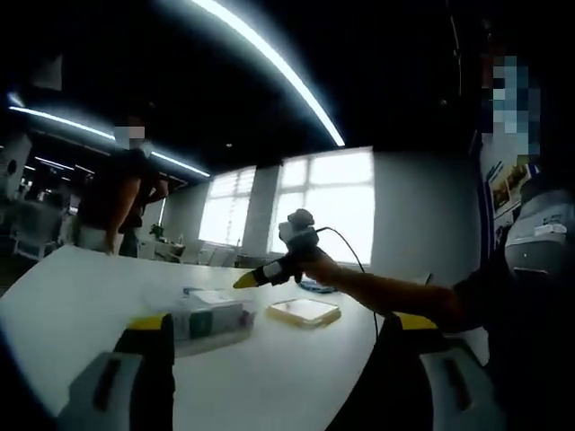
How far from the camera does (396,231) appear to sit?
7.145 ft

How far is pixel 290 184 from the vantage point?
3.385 m

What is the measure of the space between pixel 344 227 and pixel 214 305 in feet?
8.327

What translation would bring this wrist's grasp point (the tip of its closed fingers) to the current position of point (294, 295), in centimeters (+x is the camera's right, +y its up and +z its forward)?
(4.4, -24.9, 67.1)

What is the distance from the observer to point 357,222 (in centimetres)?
254.6

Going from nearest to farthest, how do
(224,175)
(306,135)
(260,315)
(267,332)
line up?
1. (267,332)
2. (260,315)
3. (306,135)
4. (224,175)

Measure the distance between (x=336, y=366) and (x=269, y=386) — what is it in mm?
123

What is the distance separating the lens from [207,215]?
4.860 metres

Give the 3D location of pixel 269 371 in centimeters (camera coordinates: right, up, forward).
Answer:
(-2.2, -21.2, 22.1)

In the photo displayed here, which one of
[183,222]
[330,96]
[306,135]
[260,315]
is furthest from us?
[183,222]

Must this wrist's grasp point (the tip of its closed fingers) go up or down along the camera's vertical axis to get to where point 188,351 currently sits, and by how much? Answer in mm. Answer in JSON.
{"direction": "down", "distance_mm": 144}

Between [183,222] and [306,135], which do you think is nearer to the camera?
[306,135]

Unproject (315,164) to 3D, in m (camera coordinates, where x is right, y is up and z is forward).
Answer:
(0.539, 1.083, 3.139)

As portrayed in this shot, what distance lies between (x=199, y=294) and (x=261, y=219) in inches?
127.40

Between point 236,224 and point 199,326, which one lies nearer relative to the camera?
point 199,326

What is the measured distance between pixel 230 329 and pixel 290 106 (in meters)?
2.899

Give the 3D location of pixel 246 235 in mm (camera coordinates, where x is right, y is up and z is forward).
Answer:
(-757, -166, 3737)

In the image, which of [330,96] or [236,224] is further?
[236,224]

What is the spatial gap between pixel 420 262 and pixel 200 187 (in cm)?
580.9

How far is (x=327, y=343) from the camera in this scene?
0.339m

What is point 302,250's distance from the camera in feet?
1.191

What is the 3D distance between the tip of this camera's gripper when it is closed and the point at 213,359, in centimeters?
20.9

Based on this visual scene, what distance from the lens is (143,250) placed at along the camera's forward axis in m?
2.613

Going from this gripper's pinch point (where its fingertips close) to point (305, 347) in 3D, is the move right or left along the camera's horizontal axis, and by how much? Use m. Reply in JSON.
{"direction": "right", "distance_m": 0.044}

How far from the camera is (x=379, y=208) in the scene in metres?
2.376

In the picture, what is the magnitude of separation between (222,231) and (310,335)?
4188 mm

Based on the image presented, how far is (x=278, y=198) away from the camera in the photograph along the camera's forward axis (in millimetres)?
3485
